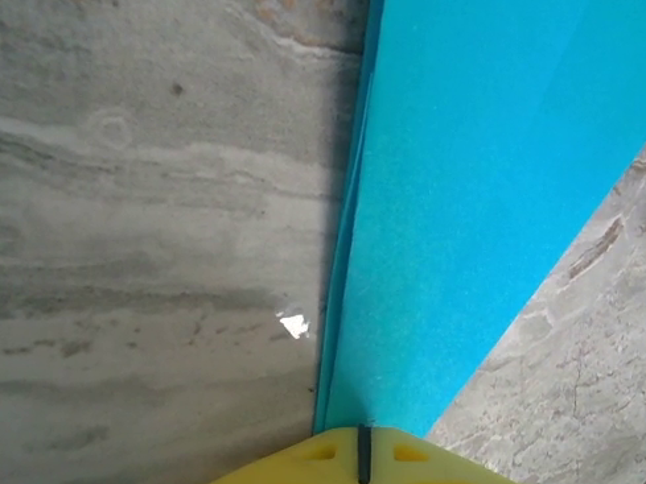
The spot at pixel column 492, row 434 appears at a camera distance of 11.8 cm.
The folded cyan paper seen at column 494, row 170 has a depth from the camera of 9.7 cm.
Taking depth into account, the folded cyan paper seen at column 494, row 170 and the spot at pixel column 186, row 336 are 6.3 cm apart.
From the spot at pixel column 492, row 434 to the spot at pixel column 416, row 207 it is 6.4 cm.
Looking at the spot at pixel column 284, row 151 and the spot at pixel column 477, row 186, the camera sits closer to the spot at pixel column 284, row 151.
